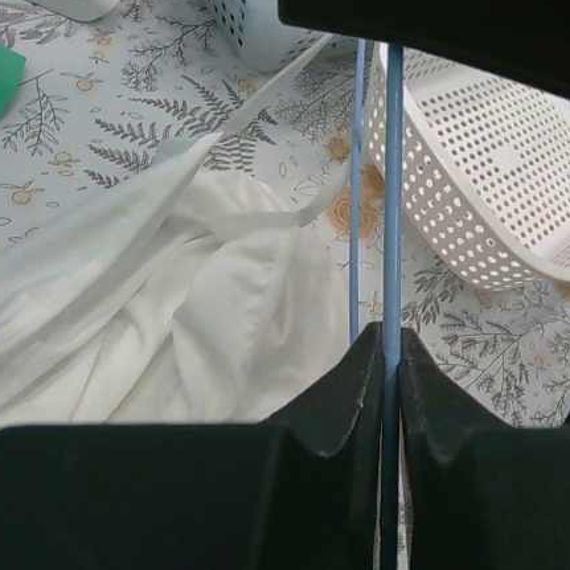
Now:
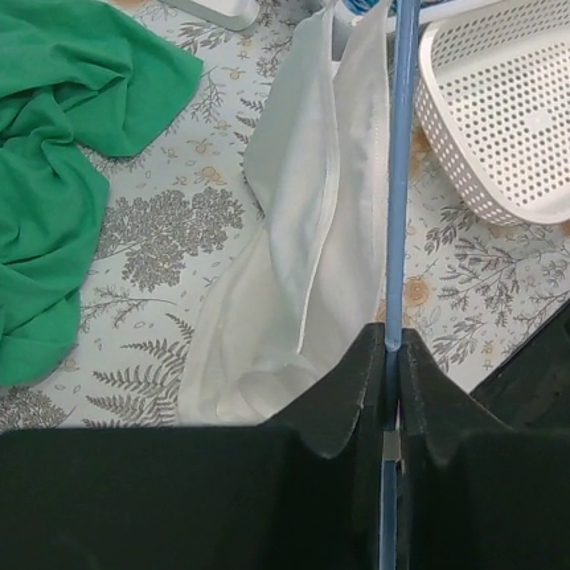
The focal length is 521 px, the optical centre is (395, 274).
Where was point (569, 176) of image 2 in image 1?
[552, 223]
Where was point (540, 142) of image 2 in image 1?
[513, 183]
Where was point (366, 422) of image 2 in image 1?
on the gripper
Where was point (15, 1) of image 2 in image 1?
out of view
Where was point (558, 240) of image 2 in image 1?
[557, 304]
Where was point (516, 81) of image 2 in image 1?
[474, 112]
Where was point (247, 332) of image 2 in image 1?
hidden
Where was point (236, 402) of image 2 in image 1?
out of view
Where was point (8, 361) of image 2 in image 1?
out of view
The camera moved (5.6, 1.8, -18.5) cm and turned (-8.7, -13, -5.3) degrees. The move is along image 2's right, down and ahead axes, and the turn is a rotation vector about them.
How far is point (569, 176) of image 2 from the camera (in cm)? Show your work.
Same point in image 1: (552, 223)
Lens distortion: small
Corrected for the turn = (552, 223) rotated by (8.7, 13, 5.3) degrees = (708, 154)
Shift in x = 708 - 569 = 139 px
Pixels from centre = 708 - 395 = 313 px
Depth = (focal length × move right - pixels from centre × move ahead) / shift = (521 × 5.6 - 313 × (-18.5)) / 139 = (2917.6 - (-5790.5)) / 139 = 8708.1 / 139 = 62.6 cm
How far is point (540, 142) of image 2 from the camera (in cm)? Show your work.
Same point in image 1: (513, 183)
Lens distortion: small
Corrected for the turn = (513, 183) rotated by (8.7, 13, 5.3) degrees = (668, 105)
Shift in x = 668 - 540 = 128 px
Pixels from centre = 668 - 395 = 273 px
Depth = (focal length × move right - pixels from centre × move ahead) / shift = (521 × 5.6 - 273 × (-18.5)) / 128 = (2917.6 - (-5050.5)) / 128 = 7968.1 / 128 = 62.3 cm
